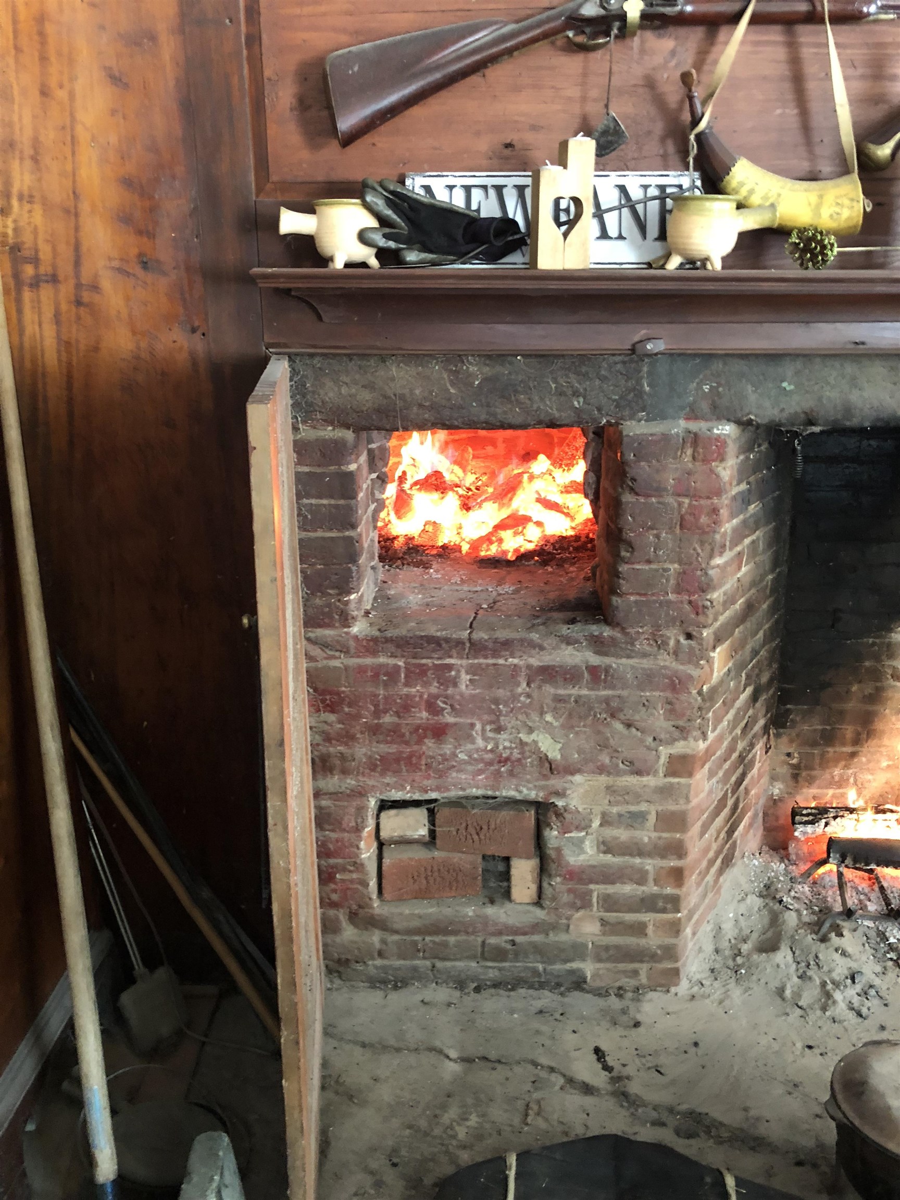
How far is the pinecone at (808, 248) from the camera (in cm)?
141.1
